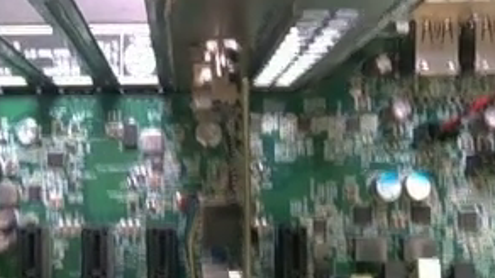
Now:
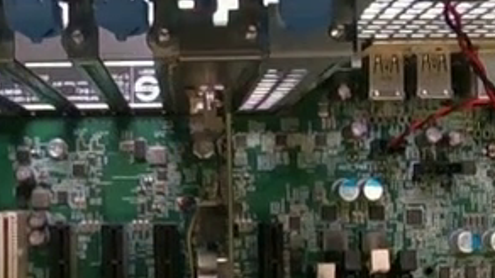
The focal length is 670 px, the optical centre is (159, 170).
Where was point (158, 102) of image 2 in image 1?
[153, 77]
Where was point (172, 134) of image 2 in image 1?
[169, 116]
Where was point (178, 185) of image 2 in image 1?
[177, 179]
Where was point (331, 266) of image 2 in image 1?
out of view
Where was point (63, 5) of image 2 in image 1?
out of view
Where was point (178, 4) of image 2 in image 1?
out of view
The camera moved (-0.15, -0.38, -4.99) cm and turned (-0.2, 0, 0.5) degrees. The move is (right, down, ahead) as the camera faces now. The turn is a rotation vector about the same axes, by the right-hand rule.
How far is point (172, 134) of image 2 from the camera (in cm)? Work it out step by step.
Same point in image 1: (169, 116)
Lens distortion: small
With the camera's turn undone = (169, 116) rotated by (0.2, 0, -0.5) degrees = (169, 114)
Parallax in y = 114 - 134 = -20 px
Pixels from centre = 114 - 170 = -56 px
Depth = (focal length * move down - pixels from centre * move ahead) / parallax = (670 * (-0.38) - (-56) * (-4.99)) / (-20) = (-254.6 - 279.44) / (-20) = -534.04 / (-20) = 26.7 cm
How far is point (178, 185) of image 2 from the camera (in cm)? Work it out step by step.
Same point in image 1: (177, 179)
Lens distortion: small
With the camera's turn undone = (177, 179) rotated by (0.2, 0, -0.5) degrees = (177, 177)
Parallax in y = 177 - 185 = -8 px, too small to triangulate
Depth ≈ 26.7 cm
